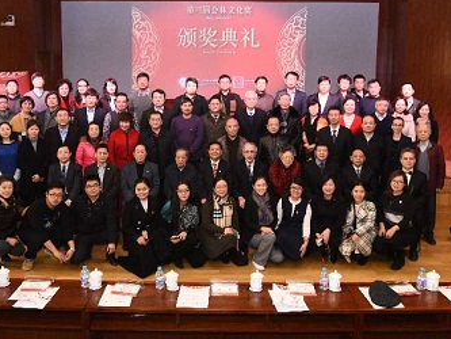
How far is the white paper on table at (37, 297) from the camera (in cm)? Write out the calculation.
Edges: (12, 305), (59, 289)
Real span ≈ 33.0 cm
Span in pixels = √((59 - 12)² + (305 - 289)²) = 50 px
Focal length ≈ 510 px
Distance = focal length · real span / span in pixels = 510 · 33.0 / 50 = 336.6 cm
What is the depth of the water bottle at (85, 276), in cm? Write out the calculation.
Edges: (85, 265), (84, 288)
Real span ≈ 16.4 cm
Span in pixels = √((85 - 84)² + (288 - 265)²) = 23 px
Distance = focal length · real span / span in pixels = 510 · 16.4 / 23 = 363.7 cm
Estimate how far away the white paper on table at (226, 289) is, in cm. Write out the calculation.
Edges: (210, 289), (238, 289)
Real span ≈ 19.5 cm
Span in pixels = 238 - 210 = 28 px
Distance = focal length · real span / span in pixels = 510 · 19.5 / 28 = 355.2 cm
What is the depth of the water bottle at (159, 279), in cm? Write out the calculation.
Edges: (159, 266), (159, 290)
Real span ≈ 16.8 cm
Span in pixels = 290 - 266 = 24 px
Distance = focal length · real span / span in pixels = 510 · 16.8 / 24 = 357.0 cm
